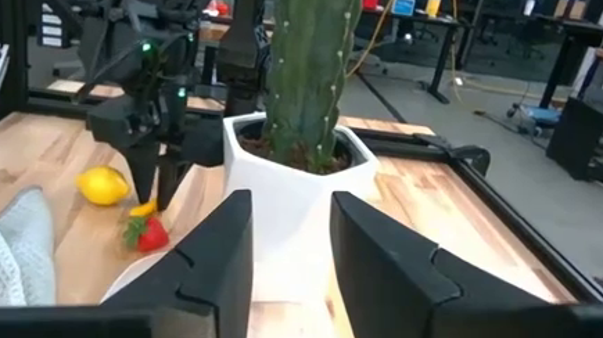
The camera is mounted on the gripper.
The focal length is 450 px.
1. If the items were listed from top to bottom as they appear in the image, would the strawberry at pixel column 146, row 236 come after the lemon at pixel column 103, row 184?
yes
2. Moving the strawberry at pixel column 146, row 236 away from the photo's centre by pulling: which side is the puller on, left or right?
left
